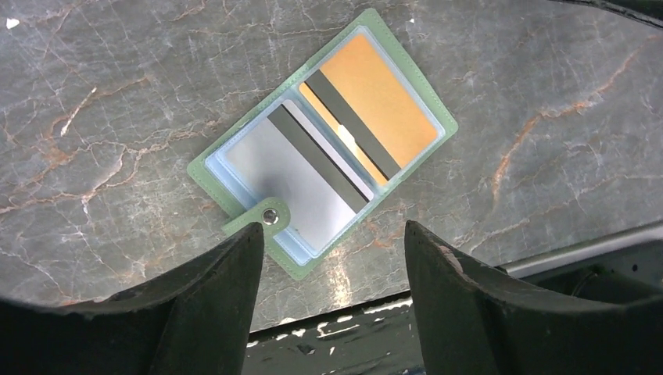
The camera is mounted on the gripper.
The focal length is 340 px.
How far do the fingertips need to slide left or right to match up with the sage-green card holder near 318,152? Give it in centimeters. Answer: left by 0.9
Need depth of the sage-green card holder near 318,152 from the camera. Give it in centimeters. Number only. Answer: 21.6
